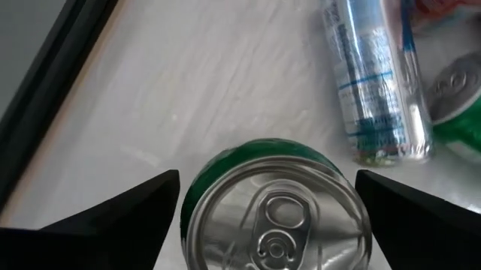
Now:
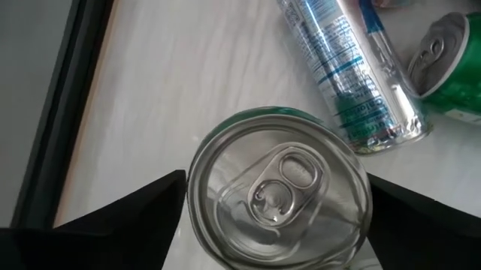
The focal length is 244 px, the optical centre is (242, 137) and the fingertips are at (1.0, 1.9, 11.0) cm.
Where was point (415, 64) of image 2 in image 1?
[431, 92]
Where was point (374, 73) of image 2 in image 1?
[400, 90]
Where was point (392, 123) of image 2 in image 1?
[404, 141]
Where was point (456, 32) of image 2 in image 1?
[478, 71]
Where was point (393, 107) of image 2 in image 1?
[408, 127]
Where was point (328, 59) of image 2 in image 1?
[355, 66]
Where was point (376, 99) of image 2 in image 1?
[395, 115]
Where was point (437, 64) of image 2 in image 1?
[454, 97]
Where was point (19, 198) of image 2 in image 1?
out of view
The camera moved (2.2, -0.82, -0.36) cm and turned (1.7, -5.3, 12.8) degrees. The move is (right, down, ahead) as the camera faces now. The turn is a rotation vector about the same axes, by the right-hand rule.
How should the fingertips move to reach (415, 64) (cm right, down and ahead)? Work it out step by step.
Same point in image 1: (431, 92)
Lens distortion: small
Corrected for the turn = (431, 92) rotated by (-1.7, 5.3, -12.8) degrees = (453, 50)
Parallax in x = 453 − 415 = 38 px
Pixels from centre = 453 − 242 = 211 px
Depth = (focal length × move right − pixels from centre × move ahead) / parallax = (244 × 2.2 − 211 × (-0.36)) / 38 = (536.8 − (-75.96)) / 38 = 612.76 / 38 = 16.1 cm
Right of the camera ≈ 11.6 cm
Down from the camera ≈ -4.9 cm
From the fingertips = (right, down, depth) − fingertips = (11.6, -4.9, 16.1) − (1.0, 1.9, 11.0) = (10.6, -6.8, 5.1) cm
Is that point where the fingertips would close? no
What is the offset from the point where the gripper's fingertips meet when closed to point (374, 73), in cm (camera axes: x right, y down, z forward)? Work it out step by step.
Same point in image 1: (400, 90)
Lens distortion: small
Corrected for the turn = (400, 90) rotated by (-1.7, 5.3, -12.8) degrees = (418, 56)
Parallax in x = 418 − 374 = 44 px
Pixels from centre = 418 − 242 = 176 px
Depth = (focal length × move right − pixels from centre × move ahead) / parallax = (244 × 2.2 − 176 × (-0.36)) / 44 = (536.8 − (-63.36)) / 44 = 600.16 / 44 = 13.6 cm
Right of the camera = (x − centre x) × depth / focal length = (374 − 242) × 13.6 / 244 = 7.4 cm
Down from the camera = (y − centre y) × depth / focal length = (73 − 137) × 13.6 / 244 = -3.6 cm
From the fingertips = (right, down, depth) − fingertips = (7.4, -3.6, 13.6) − (1.0, 1.9, 11.0) = (6.4, -5.5, 2.6) cm
Is that point where the fingertips would close? no
